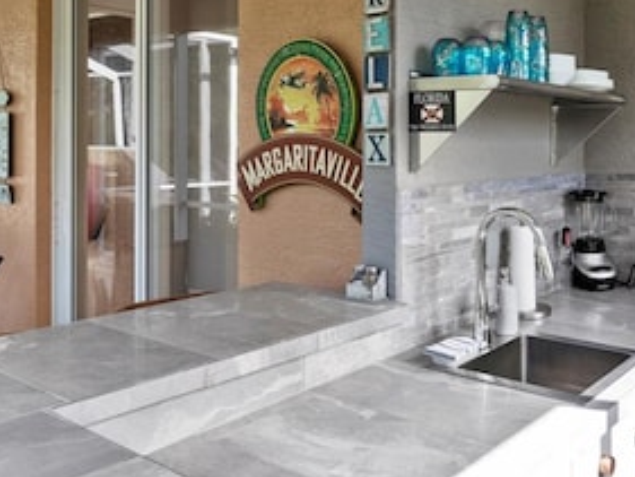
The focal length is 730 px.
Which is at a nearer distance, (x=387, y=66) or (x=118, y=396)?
(x=118, y=396)

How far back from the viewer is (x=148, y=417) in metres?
1.40

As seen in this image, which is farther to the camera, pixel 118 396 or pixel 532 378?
pixel 532 378

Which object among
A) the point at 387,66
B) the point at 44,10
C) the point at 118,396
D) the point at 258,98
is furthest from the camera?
the point at 44,10

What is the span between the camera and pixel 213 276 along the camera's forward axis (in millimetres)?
3046

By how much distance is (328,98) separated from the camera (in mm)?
2215

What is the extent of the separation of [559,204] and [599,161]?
0.91 ft

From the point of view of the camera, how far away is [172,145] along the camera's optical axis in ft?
10.6

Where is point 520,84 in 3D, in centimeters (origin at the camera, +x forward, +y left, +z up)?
(185, -53, 41)

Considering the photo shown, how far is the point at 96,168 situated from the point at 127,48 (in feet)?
2.04

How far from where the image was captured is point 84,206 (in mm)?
3800

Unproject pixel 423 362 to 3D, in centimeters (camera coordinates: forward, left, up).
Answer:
(185, -28, -32)

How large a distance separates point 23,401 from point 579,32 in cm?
236

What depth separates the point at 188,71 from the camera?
10.3 ft

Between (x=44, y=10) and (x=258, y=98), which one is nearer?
(x=258, y=98)

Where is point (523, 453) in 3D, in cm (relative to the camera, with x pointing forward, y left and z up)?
(129, -37, -39)

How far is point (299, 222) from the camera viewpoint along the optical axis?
2403 millimetres

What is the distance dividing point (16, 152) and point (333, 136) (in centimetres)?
234

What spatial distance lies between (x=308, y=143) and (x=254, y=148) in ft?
0.97

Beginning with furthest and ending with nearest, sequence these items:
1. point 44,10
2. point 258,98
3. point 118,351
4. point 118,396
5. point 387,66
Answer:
point 44,10 → point 258,98 → point 387,66 → point 118,351 → point 118,396

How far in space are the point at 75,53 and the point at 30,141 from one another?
1.57ft

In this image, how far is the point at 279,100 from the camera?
7.89 ft

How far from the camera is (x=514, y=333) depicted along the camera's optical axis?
2054 millimetres
